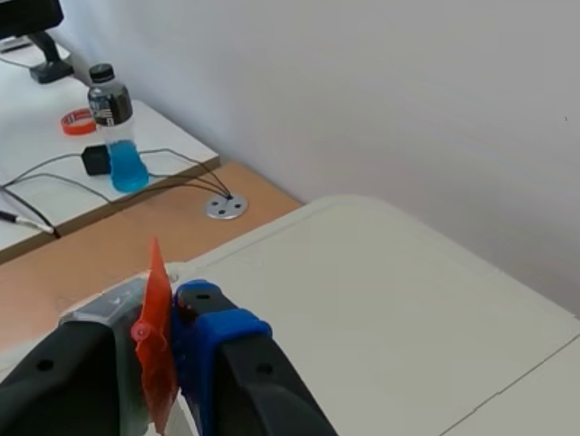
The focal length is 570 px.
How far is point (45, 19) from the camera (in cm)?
127.1
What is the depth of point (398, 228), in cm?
55.2
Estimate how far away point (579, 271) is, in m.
0.584
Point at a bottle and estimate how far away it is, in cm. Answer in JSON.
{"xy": [110, 99], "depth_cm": 92.9}
